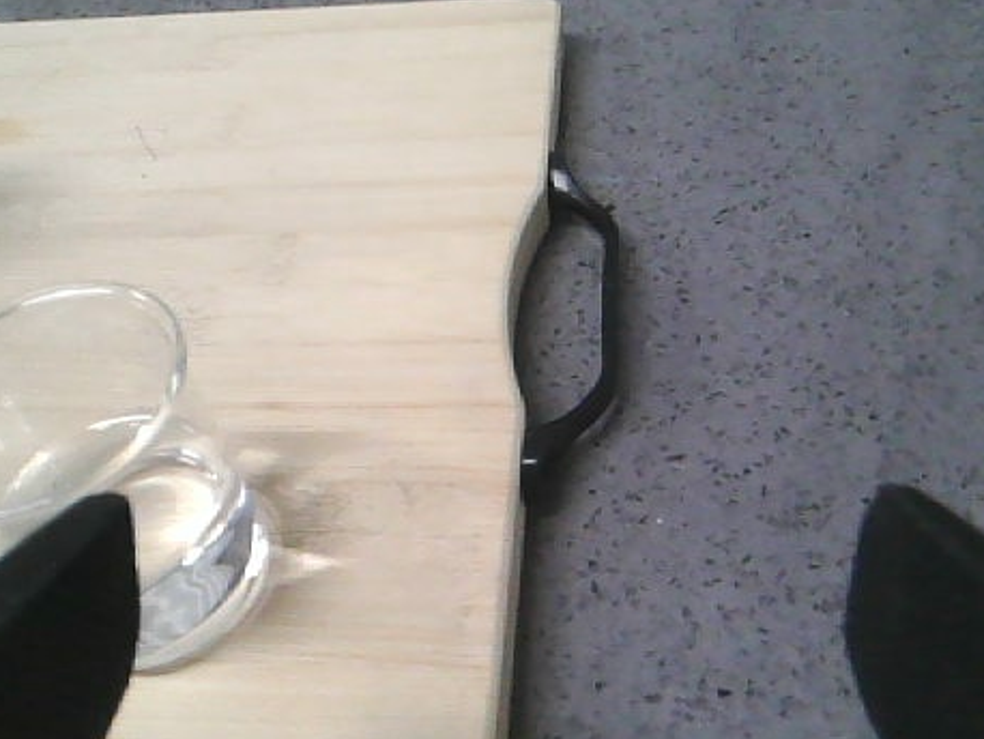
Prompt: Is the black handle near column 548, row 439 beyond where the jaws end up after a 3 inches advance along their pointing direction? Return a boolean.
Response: True

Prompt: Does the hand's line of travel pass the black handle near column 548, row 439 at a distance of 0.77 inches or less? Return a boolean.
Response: False

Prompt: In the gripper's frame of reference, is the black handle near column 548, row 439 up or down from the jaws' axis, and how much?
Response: Down 1.8 inches

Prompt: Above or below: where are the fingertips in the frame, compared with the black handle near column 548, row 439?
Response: Below

